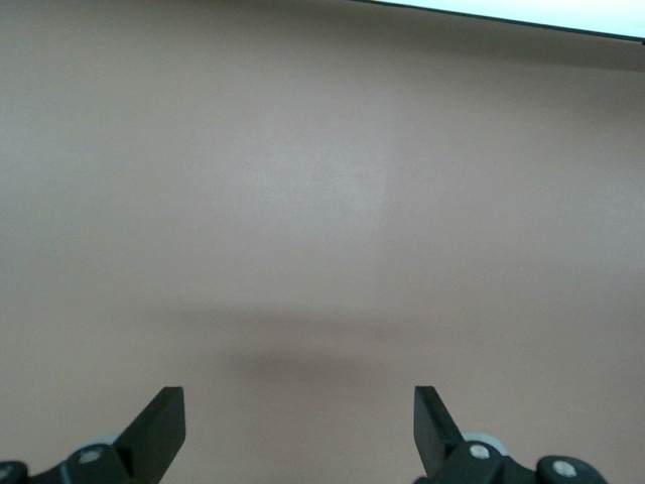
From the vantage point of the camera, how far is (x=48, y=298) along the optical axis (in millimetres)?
564

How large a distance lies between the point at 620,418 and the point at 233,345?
609 mm

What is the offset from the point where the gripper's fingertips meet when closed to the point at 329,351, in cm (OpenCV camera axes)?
(1.5, 9.4, 41.8)

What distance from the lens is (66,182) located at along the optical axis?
21.96 inches

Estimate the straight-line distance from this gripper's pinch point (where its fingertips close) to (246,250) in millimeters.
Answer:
424

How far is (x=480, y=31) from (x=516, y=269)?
0.36m

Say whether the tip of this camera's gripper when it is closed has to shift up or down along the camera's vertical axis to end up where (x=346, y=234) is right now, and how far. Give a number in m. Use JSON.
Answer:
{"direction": "up", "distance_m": 0.080}

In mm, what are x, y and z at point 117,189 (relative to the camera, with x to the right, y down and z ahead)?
(-301, -83, 561)

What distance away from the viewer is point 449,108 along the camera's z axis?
1.878ft

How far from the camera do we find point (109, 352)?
1.873 feet

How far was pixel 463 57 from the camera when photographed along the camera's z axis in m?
0.57

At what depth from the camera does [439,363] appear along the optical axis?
0.59 m

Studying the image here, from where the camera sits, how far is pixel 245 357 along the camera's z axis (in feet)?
1.90

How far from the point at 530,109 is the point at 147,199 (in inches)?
22.80

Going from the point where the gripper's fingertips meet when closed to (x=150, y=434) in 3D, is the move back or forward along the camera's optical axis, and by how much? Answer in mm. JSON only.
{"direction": "back", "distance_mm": 43}

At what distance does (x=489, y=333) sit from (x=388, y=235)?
21.5 centimetres

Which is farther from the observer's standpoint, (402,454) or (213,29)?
(402,454)

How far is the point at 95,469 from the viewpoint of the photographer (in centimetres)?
9.8

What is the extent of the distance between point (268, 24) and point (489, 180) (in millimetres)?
394

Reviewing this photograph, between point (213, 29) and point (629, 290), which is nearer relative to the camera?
point (213, 29)

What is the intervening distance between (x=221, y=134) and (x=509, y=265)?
469 mm

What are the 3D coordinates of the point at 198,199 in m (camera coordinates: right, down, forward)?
(-0.185, -0.068, 0.566)

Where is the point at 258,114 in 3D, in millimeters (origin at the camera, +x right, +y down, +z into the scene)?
(-97, -191, 563)

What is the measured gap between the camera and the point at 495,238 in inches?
22.99
